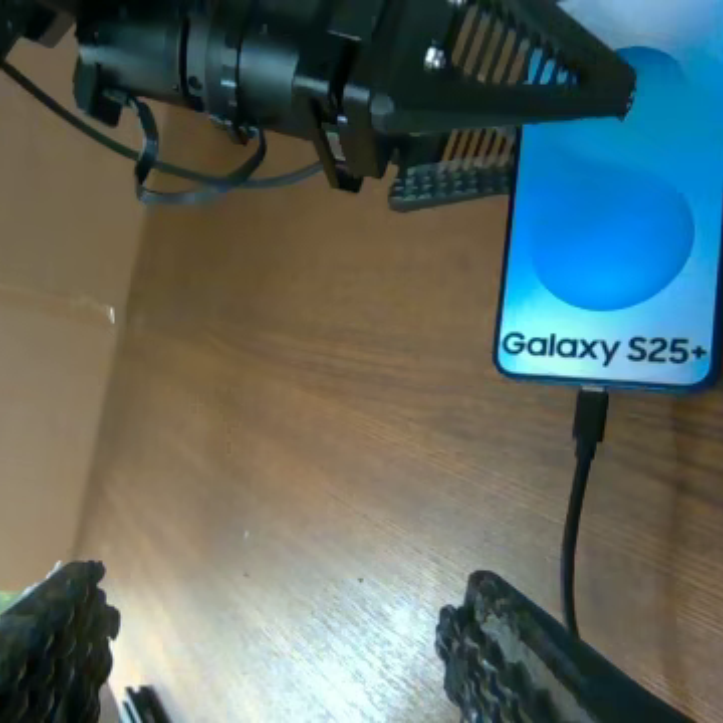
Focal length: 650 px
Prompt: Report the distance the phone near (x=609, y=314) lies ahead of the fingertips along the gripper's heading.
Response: That'd be 15.9 cm.

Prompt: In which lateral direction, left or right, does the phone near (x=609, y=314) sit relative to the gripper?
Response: The phone near (x=609, y=314)? right.

